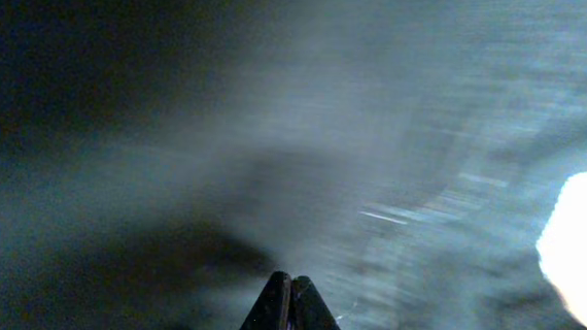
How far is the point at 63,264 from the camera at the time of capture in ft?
0.315

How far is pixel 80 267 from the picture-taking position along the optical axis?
0.099 meters

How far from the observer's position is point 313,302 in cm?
7.3

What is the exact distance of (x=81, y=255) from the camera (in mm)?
97

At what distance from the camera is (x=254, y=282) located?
127mm

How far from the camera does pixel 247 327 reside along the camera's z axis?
0.062 metres

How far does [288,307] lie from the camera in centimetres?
7.7

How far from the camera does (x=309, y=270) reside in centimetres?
13.6
